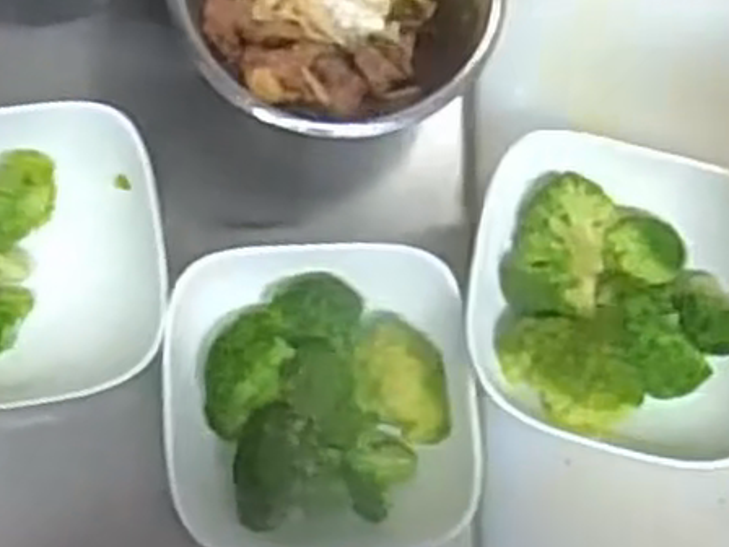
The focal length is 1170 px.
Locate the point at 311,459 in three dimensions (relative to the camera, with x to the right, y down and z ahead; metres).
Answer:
(-0.025, 0.087, 0.551)

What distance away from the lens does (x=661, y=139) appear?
0.639m

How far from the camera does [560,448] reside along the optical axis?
2.016ft

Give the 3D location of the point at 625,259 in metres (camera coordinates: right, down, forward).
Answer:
(0.126, -0.007, 0.594)

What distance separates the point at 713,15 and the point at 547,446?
0.775 feet

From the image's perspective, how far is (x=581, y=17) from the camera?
63.7cm

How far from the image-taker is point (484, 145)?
0.649m

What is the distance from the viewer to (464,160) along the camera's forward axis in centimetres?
64.8

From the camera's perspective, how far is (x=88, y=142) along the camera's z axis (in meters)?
0.585

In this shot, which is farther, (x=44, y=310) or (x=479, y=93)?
(x=479, y=93)

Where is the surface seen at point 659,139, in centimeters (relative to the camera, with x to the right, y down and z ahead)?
(15.4, -7.2, 63.9)

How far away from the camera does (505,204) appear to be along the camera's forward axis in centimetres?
60.4

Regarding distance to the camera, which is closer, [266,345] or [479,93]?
[266,345]

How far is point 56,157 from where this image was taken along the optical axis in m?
0.585

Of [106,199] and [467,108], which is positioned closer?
[106,199]

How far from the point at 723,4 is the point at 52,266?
0.368m

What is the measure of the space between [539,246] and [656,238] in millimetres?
60

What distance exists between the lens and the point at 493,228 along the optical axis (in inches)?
23.25

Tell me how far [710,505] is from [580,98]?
0.714ft

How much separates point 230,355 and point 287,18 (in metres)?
0.181

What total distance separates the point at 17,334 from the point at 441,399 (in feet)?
0.696
